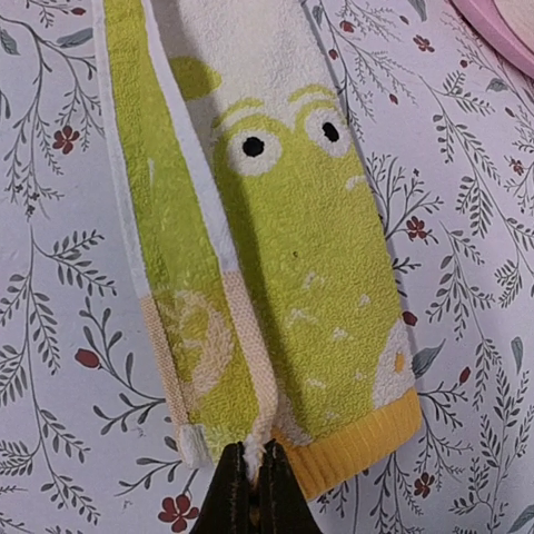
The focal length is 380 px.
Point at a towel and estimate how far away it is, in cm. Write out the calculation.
Pixel: (261, 264)
Edges: (131, 266), (376, 210)
Size in pixels = sqrt((376 - 131)^2 + (266 - 210)^2) = 251 px
True size ≈ 11.2 cm
Depth = focal length * true size / size in pixels = 380 * 11.2 / 251 = 17.0 cm
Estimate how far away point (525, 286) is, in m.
0.197
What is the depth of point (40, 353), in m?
0.143
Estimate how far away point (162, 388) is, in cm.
15.0
